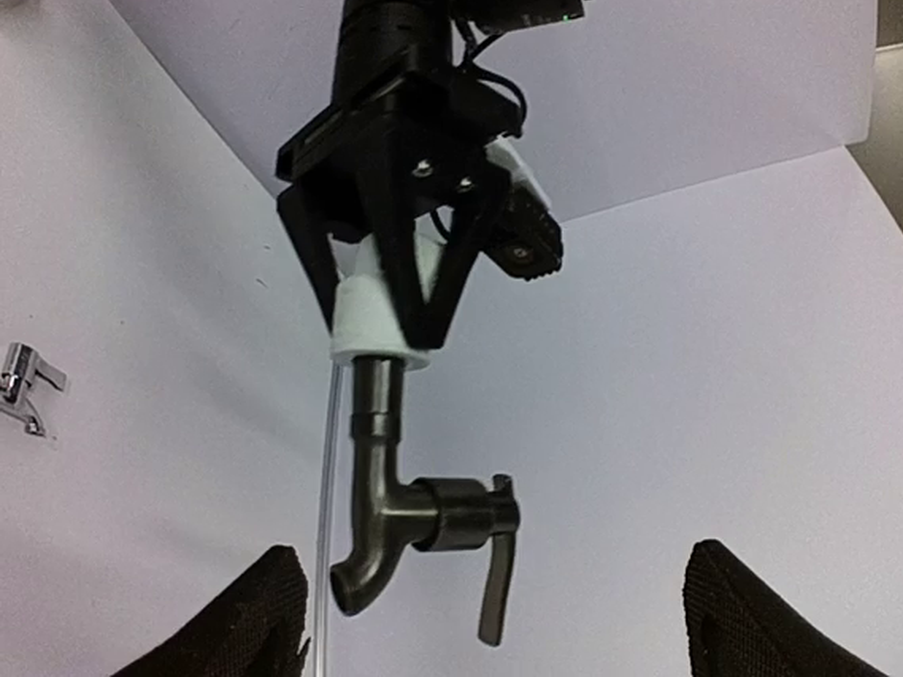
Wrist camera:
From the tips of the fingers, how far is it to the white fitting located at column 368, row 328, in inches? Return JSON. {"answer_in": 4.4}
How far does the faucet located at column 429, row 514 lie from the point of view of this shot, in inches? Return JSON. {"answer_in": 7.2}
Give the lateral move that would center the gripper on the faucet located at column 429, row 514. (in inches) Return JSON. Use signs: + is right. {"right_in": -1.0}
